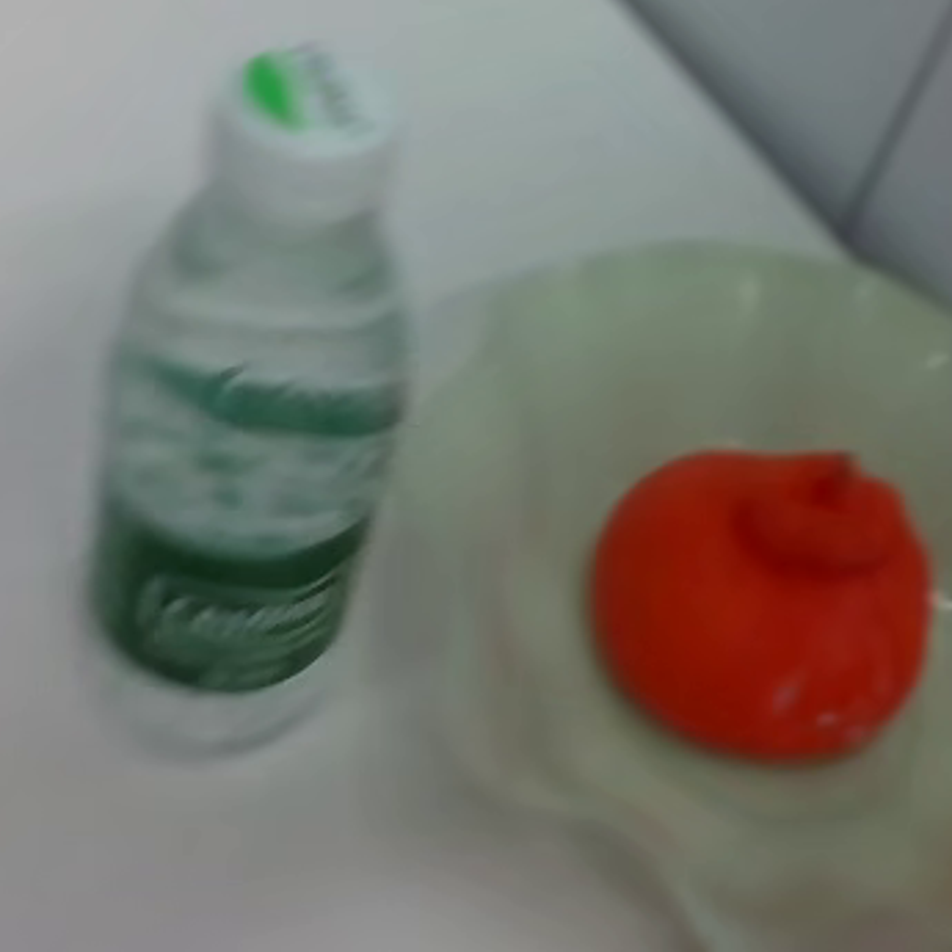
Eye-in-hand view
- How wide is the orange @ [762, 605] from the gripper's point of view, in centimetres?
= 8.7
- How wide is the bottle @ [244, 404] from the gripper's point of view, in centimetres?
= 5.7
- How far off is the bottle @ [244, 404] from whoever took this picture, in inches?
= 12.5
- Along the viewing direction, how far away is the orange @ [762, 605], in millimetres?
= 404
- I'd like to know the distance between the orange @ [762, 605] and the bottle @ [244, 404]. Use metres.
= 0.148
